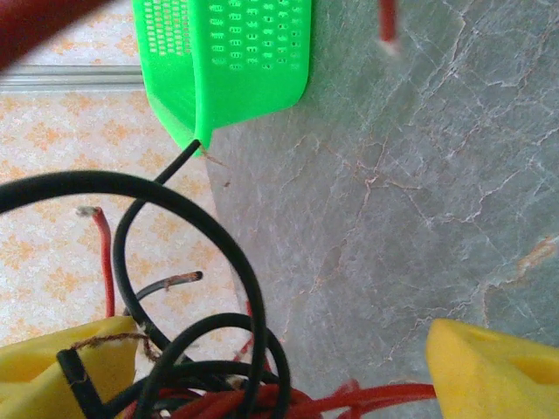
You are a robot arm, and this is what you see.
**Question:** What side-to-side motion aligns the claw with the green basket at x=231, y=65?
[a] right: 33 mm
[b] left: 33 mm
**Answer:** b

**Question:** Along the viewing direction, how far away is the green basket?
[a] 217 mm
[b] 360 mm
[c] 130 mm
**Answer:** a

